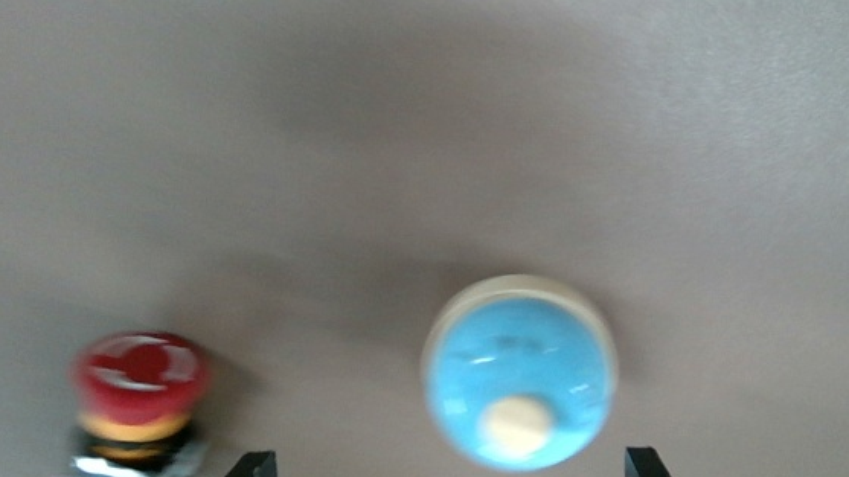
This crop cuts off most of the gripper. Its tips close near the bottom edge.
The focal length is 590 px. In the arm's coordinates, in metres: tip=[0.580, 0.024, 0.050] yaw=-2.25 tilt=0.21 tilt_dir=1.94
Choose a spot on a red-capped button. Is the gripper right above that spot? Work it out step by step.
Red-capped button: at (139, 378)
Spot straight below the gripper: (458, 430)
Offset right in the picture ~ -0.110 m
Offset up in the picture ~ 0.007 m
Picture right, in the arm's axes = (cos(yaw), sin(yaw)) = (cos(-2.25), sin(-2.25)) = (-0.628, -0.778)
Picture up, in the arm's axes = (-sin(yaw), cos(yaw)) = (0.778, -0.628)
Move = offset right * picture right + offset up * picture up = -0.110 * (-0.628, -0.778) + 0.007 * (0.778, -0.628) = (0.075, 0.081) m
New position = tip + move = (0.580, 0.024) + (0.075, 0.081) = (0.655, 0.105) m
Distance to move = sqrt(0.075**2 + 0.081**2) = 0.110 m
Lined up (within 0.02 m)? 0.110 >= 0.02, so no
